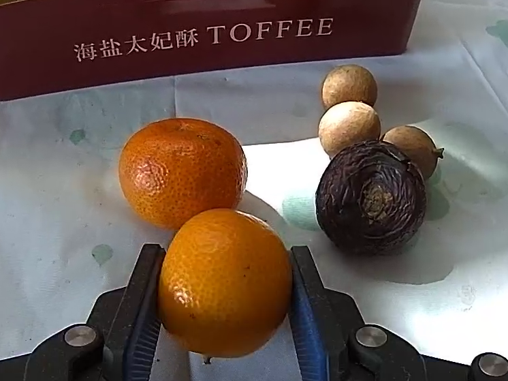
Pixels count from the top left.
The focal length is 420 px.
Does a tool sliding straight from the small dark purple fruit @ (370, 195) to the tangerine @ (223, 293) move toward the image's left edge?
yes

If you traced a finger across the picture starting from its right side, would it hit the small dark purple fruit @ (370, 195) after the tangerine @ (223, 293)?
no

